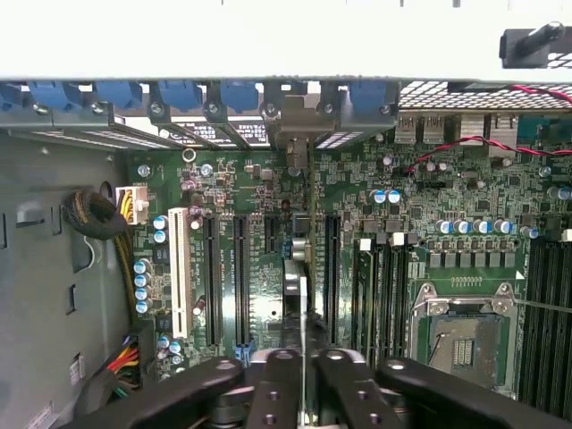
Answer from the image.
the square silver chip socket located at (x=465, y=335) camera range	24.7 centimeters
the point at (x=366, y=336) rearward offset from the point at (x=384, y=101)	12.4 centimeters
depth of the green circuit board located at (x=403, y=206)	23.8 centimeters
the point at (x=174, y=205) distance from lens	23.6 centimeters
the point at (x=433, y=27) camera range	8.3 centimeters
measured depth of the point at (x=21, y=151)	14.7 centimeters
